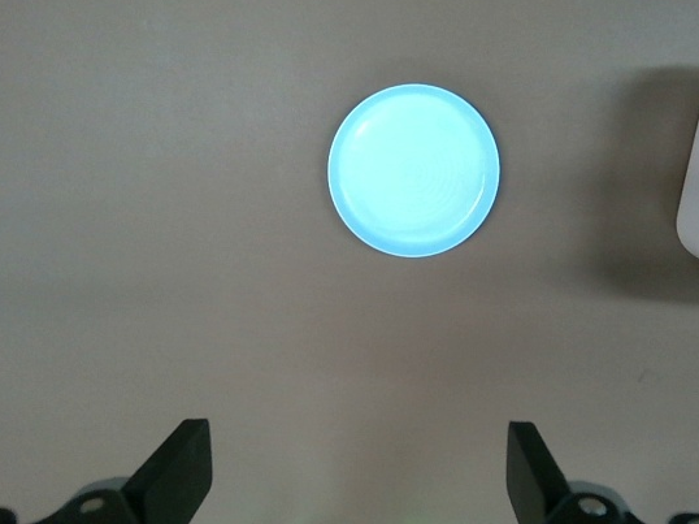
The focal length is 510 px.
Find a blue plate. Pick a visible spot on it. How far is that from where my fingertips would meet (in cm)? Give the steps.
Where the fingertips would meet: pixel (358, 449), depth: about 16.4 cm
Blue plate: pixel (413, 159), depth: about 55.0 cm
Forward = object depth - fingertip depth = 55.0 - 16.4 = 38.6 cm
Right of the fingertips: about 3.6 cm
Down from the fingertips: about -17.1 cm
Total distance = sqrt(forward^2 + right^2 + down^2) = sqrt(38.6^2 + 3.6^2 + (-17.1)^2) = 42.4 cm
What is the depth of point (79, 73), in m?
0.553
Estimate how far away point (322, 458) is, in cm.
65.8
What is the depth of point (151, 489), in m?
0.115
